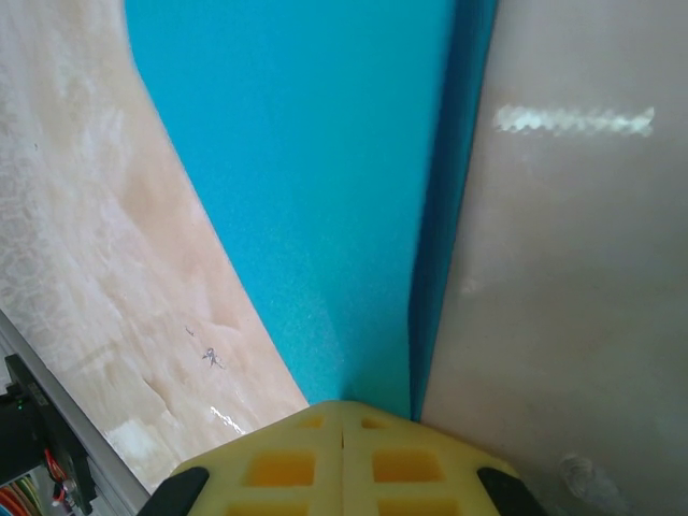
### How far off is the point at (36, 185) from whoever took this picture? (Unit: metres) A rough figure will do. Tell me briefly.
Approximately 0.21 meters.

### How far off is the point at (54, 240) from whoever took this picture? (Unit: metres) A rough figure will do. Tell me briefly.
Approximately 0.22 meters.

### How far off is the point at (371, 209) from whoever took this picture? (Unit: metres) A rough figure will do. Tell me briefly.
Approximately 0.07 meters.

### How far off is the point at (522, 411) from whoever took this picture? (Unit: metres) A rough figure will do. Tell me briefly.
Approximately 0.06 meters.

### How far off is the point at (262, 424) from whoever took this picture? (Unit: metres) A rough figure will do. Tell me briefly.
Approximately 0.12 meters.

### How far off is the point at (259, 244) from whoever took this picture? (Unit: metres) A rough figure will do. Tell me briefly.
Approximately 0.09 meters.

### Distance of the point at (123, 347) from the lens? (Unit: metres) A rough figure will do. Tell me briefly.
The camera is 0.19 meters from the point at (123, 347).

